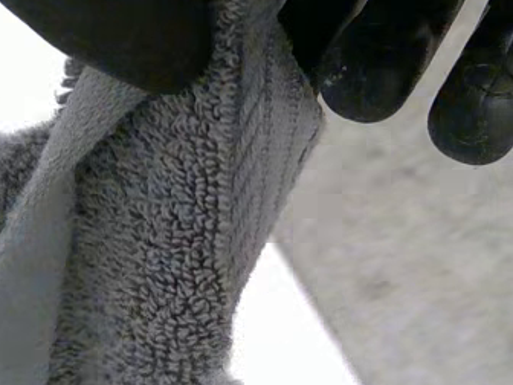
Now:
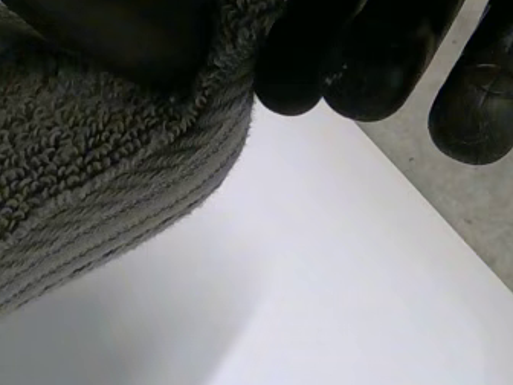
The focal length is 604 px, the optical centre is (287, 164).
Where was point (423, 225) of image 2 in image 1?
out of view
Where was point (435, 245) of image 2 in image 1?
out of view
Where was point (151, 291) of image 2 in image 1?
out of view
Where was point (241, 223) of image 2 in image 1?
out of view
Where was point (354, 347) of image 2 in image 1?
out of view
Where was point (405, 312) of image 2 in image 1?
out of view
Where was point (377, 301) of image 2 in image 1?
out of view
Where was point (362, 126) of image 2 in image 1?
out of view
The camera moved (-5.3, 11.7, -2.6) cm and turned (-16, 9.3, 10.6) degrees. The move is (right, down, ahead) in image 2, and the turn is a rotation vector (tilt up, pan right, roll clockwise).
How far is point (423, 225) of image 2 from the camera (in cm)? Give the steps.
Same point in image 1: out of view, so can't triangulate
Depth ≈ 60.7 cm
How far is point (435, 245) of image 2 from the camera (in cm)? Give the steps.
Same point in image 1: out of view, so can't triangulate
Depth ≈ 59.1 cm
